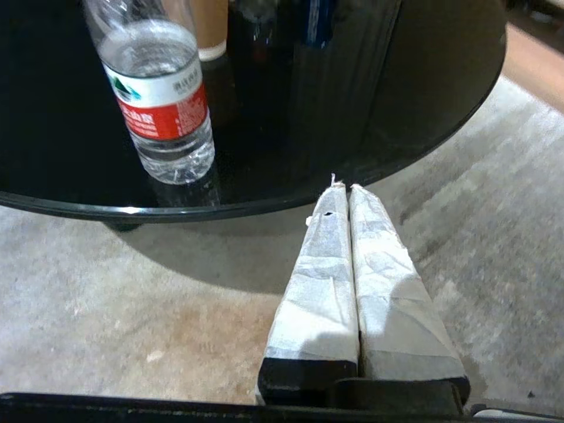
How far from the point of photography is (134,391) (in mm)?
647

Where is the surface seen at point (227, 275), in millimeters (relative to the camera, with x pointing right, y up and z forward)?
(-107, -128, 770)

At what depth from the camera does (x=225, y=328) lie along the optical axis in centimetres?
71.0

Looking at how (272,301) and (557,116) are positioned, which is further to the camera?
(557,116)

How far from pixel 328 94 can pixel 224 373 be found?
0.50 metres

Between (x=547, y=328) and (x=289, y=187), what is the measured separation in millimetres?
706

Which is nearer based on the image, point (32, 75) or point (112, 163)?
point (112, 163)

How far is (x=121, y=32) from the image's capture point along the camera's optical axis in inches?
9.06

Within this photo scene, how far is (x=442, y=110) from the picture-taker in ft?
1.39

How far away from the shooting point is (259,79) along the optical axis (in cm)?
43.9

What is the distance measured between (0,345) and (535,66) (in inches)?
65.35

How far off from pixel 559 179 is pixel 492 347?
0.55 m

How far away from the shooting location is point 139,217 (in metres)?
0.33

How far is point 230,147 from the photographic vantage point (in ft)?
1.24

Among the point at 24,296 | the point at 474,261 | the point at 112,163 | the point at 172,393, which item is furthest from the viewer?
the point at 474,261

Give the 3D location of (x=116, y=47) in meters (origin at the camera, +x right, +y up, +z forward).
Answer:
(-0.099, 0.098, 0.237)

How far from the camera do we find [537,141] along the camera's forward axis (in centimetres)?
104.4
